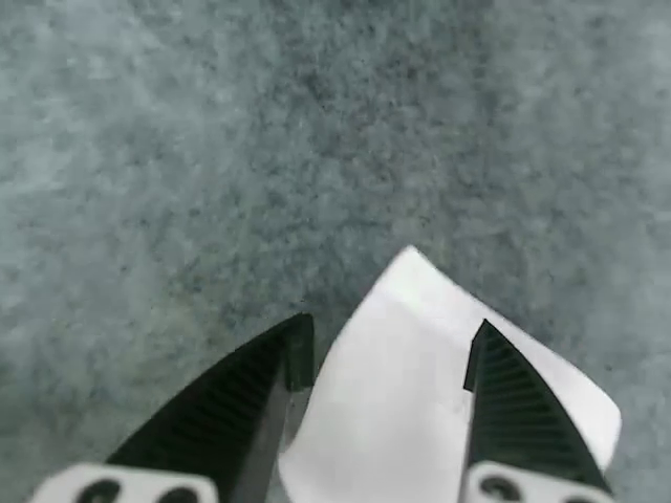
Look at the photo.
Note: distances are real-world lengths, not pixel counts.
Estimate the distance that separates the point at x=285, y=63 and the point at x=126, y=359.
9.8cm
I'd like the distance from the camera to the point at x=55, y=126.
12.3cm
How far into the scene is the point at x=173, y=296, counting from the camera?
13.8cm
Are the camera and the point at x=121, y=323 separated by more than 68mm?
yes
